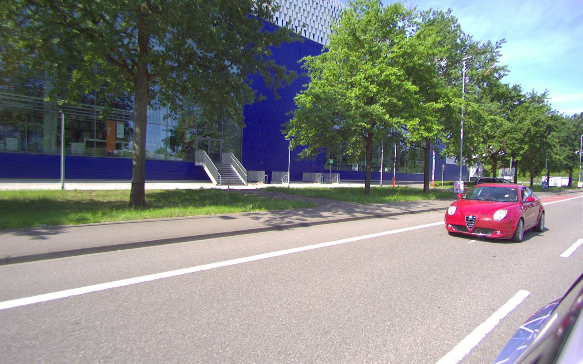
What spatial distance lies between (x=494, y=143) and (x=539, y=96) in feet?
54.3

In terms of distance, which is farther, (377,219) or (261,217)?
(377,219)

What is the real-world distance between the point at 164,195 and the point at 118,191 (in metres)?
2.54

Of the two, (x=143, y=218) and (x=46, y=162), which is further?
(x=46, y=162)

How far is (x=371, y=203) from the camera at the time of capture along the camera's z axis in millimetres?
15385

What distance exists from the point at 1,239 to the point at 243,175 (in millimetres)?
20903

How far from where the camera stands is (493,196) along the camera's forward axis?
9268 mm

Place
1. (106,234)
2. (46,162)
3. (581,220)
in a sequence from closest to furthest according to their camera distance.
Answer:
(106,234) → (581,220) → (46,162)

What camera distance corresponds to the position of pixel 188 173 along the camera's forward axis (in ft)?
90.8

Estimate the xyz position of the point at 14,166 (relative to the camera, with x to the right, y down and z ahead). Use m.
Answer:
(-18.24, -0.77, 20.11)

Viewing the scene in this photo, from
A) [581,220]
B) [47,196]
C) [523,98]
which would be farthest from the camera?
[523,98]

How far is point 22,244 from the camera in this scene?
18.7ft

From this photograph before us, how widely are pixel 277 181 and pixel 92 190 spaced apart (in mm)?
20212

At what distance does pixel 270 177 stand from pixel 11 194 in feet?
74.6

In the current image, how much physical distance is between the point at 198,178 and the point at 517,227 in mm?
25240

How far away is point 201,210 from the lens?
10600 millimetres

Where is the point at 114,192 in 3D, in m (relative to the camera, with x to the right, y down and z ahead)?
(-9.29, 0.73, 16.13)

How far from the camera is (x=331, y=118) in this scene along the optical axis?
18576 millimetres

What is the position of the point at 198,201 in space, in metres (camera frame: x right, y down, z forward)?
(-4.40, 1.11, 14.89)

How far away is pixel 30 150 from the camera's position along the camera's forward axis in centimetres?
2067

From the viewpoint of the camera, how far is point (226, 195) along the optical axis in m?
17.3

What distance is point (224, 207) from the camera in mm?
11396

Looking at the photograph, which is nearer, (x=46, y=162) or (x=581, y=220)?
(x=581, y=220)
